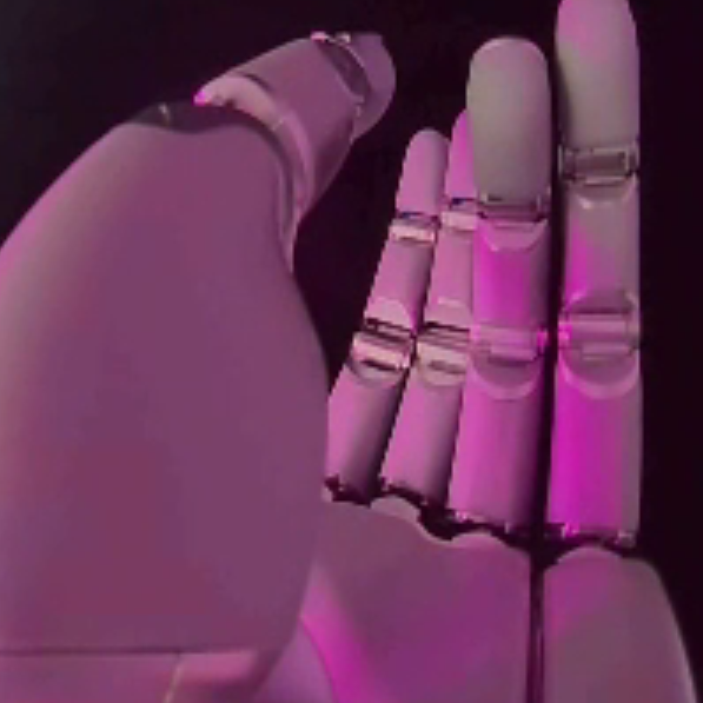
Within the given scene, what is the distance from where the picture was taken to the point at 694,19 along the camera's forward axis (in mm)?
586

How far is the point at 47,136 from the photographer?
2.904 ft

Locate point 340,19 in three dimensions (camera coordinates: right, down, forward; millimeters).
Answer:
(-8, -443, 723)

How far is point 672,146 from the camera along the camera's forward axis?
59.0 cm

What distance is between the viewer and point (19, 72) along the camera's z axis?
0.947 meters

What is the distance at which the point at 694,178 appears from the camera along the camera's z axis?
1.909 feet

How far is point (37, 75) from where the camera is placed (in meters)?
0.923

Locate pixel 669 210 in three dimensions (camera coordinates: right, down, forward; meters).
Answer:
(0.451, -0.134, 0.589)

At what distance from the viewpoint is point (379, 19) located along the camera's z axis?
708 millimetres

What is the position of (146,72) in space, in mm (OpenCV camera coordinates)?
(-408, -441, 827)

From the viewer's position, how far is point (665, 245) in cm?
58.8

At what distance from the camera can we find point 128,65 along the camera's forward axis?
2.765 feet
